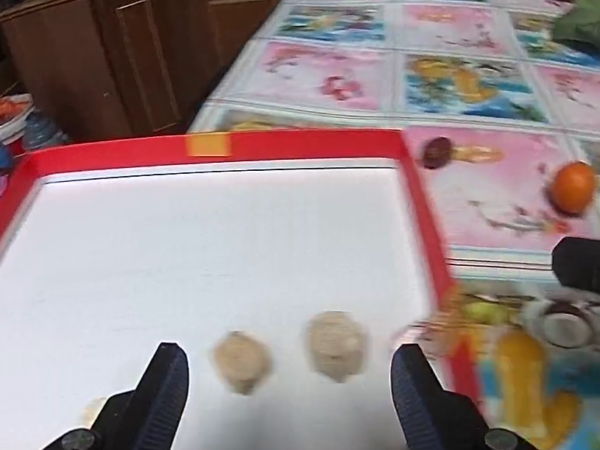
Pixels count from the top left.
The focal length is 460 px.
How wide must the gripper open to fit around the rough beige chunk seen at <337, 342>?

~24 millimetres

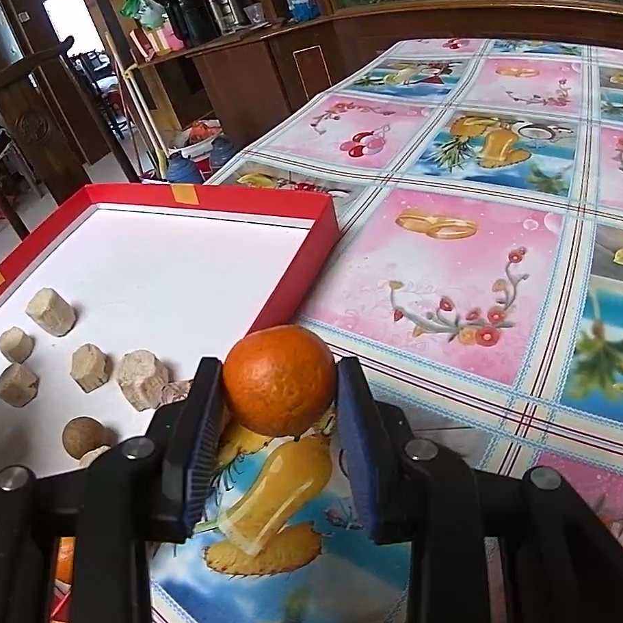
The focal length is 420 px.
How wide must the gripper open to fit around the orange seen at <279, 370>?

~30 millimetres

